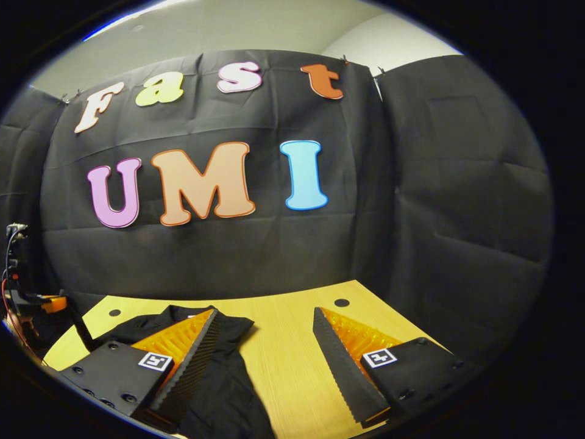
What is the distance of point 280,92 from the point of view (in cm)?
71.1

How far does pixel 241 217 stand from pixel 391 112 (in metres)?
1.001

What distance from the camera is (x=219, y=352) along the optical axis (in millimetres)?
347

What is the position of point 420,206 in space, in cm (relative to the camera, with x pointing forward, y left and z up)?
(82.6, -61.9, 8.8)

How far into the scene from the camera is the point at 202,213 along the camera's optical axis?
0.651 meters

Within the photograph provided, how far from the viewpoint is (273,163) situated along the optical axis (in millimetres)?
718

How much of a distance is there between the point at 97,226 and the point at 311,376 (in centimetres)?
94.6

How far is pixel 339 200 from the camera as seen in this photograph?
31.39 inches

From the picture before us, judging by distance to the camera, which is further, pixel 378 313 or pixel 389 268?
pixel 389 268

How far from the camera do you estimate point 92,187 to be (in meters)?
0.501

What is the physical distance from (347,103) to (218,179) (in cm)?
74.3

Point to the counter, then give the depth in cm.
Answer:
(283, 360), 35.7 cm

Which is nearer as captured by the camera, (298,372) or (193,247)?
(298,372)

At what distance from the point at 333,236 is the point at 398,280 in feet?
1.743

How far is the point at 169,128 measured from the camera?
60.1 centimetres

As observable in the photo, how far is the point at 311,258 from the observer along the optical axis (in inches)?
30.52

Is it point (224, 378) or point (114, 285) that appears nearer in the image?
point (224, 378)

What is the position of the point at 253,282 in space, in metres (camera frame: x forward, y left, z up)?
(0.720, 0.145, -0.271)
